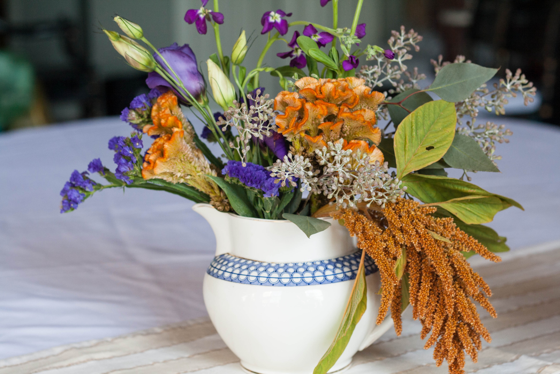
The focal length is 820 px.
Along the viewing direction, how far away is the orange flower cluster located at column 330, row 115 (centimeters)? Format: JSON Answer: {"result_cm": 53.4}
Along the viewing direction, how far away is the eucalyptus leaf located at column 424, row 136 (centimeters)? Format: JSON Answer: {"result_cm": 54.5}
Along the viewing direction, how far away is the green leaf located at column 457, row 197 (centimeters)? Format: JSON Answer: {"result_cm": 55.3}
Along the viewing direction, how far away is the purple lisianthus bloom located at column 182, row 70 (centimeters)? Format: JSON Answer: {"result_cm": 56.0}
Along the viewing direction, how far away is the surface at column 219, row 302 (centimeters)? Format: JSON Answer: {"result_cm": 57.5}
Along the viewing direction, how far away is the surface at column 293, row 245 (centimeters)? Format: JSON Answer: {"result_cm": 55.6}
